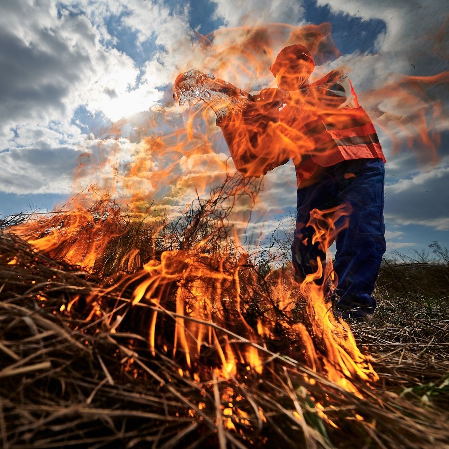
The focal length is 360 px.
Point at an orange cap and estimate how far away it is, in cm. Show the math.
Position in the image: (292, 57)
Opposite edges: (269, 67), (309, 52)
Size in the image = √((309 - 269)² + (67 - 52)²) = 43 px
Actual size ≈ 28.4 cm
Distance from the camera = focal length · actual size / size in the image = 360 · 28.4 / 43 = 237.8 cm
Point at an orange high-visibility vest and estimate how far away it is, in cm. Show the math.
Position in the image: (329, 125)
Opposite edges: (310, 84), (344, 160)
Size in the image = √((344 - 310)² + (160 - 84)²) = 83 px
Actual size ≈ 51.1 cm
Distance from the camera = focal length · actual size / size in the image = 360 · 51.1 / 83 = 221.6 cm
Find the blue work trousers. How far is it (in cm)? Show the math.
Position in the image: (352, 236)
Opposite edges: (344, 309), (346, 161)
Size in the image = √((346 - 344)² + (309 - 161)²) = 148 px
Actual size ≈ 89.6 cm
Distance from the camera = focal length · actual size / size in the image = 360 · 89.6 / 148 = 217.9 cm
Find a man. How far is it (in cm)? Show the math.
Position in the image: (317, 163)
Opposite edges: (270, 69), (373, 309)
Size in the image = √((373 - 270)² + (309 - 69)²) = 261 px
Actual size ≈ 160.6 cm
Distance from the camera = focal length · actual size / size in the image = 360 · 160.6 / 261 = 221.5 cm
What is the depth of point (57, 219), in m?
1.81
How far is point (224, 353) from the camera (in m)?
1.11
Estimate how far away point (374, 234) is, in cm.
210.5
